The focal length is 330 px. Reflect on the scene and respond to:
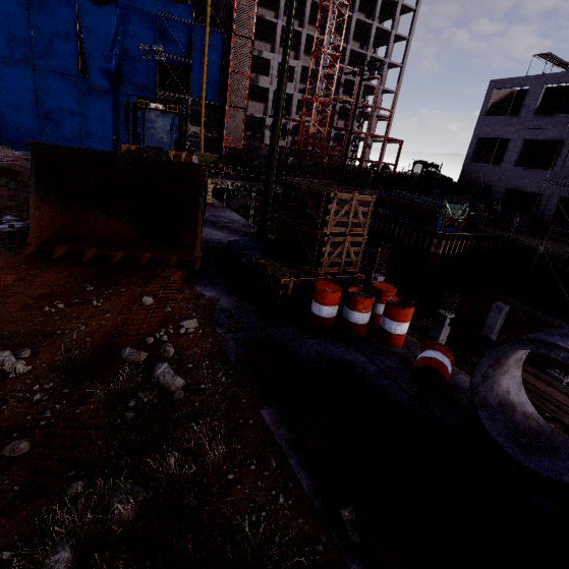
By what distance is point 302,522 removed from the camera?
3.32 m

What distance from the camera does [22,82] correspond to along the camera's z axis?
32020mm

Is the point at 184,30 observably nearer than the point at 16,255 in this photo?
No

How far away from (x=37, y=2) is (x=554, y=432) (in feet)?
159

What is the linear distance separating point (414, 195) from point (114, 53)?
35907mm

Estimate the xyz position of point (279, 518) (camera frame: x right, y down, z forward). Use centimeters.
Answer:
(-6, 228, 332)

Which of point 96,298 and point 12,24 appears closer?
point 96,298

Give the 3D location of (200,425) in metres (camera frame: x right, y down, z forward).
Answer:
(-1.07, 1.76, 4.15)

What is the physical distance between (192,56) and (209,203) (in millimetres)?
32117

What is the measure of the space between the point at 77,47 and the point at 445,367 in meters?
45.7

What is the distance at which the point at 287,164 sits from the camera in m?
37.2

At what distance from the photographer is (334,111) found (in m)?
51.9

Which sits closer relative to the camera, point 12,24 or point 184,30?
point 12,24

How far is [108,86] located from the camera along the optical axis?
3511 cm

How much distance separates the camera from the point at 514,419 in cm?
495

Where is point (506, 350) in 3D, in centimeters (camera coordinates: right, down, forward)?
(284, 84, 435)

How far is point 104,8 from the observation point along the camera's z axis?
32.4 m

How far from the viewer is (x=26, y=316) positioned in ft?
18.4

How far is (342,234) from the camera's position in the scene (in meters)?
7.40

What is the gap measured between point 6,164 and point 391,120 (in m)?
56.8

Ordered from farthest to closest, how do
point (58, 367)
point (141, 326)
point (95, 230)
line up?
point (95, 230) > point (141, 326) > point (58, 367)

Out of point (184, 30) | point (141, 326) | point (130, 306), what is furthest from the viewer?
point (184, 30)

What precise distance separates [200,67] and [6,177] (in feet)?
105
